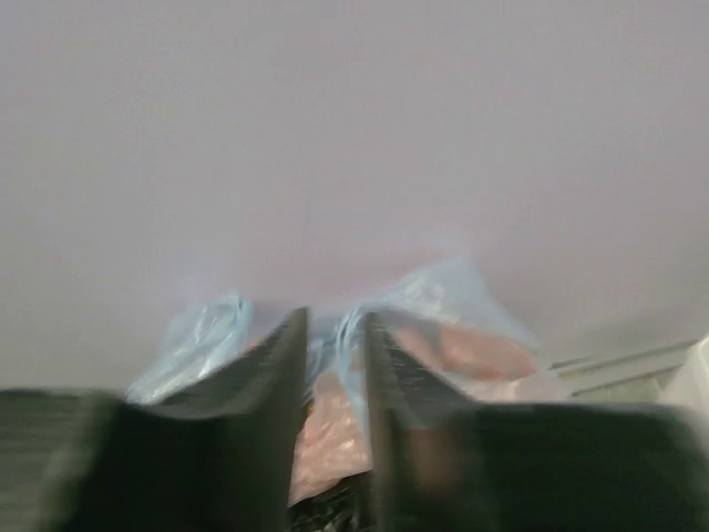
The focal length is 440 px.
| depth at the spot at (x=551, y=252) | 38.5 cm |
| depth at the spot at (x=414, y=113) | 25.0 cm |
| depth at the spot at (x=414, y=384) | 8.5 cm |
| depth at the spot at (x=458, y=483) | 3.4 cm |
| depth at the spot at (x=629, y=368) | 57.3 cm |
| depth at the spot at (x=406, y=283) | 31.9 cm |
